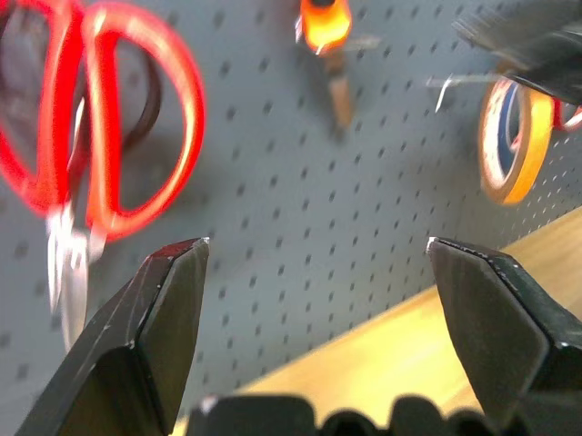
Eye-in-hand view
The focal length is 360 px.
Quick one: point (235, 168) or point (510, 329), which is farther out from the camera? Answer: That's point (235, 168).
What is the distance between the camera and point (224, 273)? Answer: Close to 25.3 centimetres.
Estimate the distance between the camera and point (25, 335). Answer: Maybe 19.7 centimetres.
Which lies at a shorter distance from the camera: point (503, 418) or point (396, 323)? Answer: It's point (503, 418).
What depth does the camera see point (115, 393) at? Answer: Maybe 6.1 centimetres.
How much is the distance from point (115, 393) to point (25, 335)? Answer: Around 18.4 centimetres, point to point.
